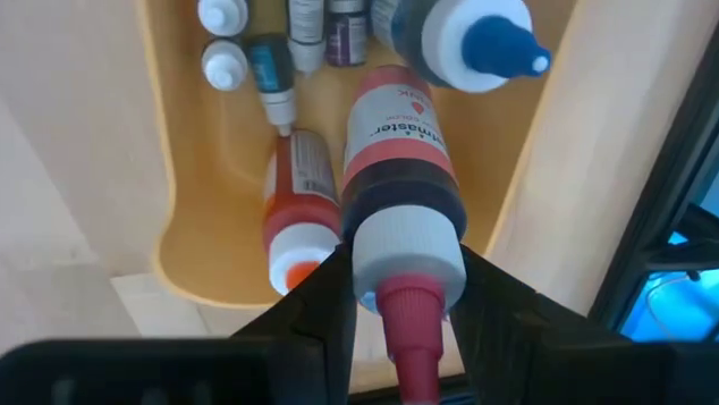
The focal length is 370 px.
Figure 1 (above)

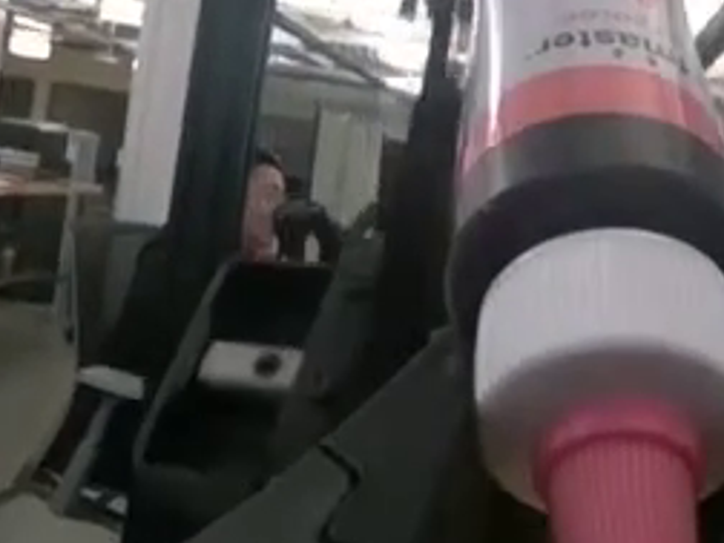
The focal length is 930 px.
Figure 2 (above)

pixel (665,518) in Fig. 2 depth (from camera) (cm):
7.0
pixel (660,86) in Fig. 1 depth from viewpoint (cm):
22.6
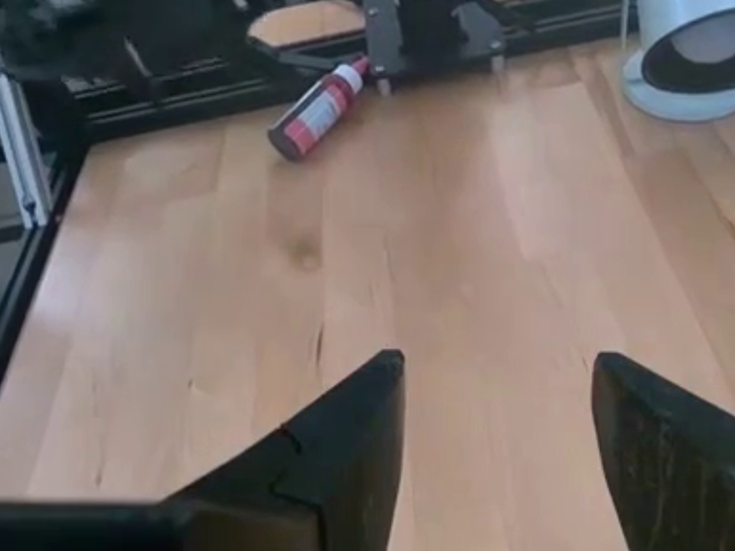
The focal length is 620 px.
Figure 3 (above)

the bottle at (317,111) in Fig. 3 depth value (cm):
53.7
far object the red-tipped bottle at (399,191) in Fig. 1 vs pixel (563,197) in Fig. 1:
pixel (563,197) in Fig. 1
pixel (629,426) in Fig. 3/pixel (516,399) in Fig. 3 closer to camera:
pixel (629,426) in Fig. 3
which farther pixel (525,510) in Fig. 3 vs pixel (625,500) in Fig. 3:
pixel (525,510) in Fig. 3
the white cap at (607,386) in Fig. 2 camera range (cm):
7.6
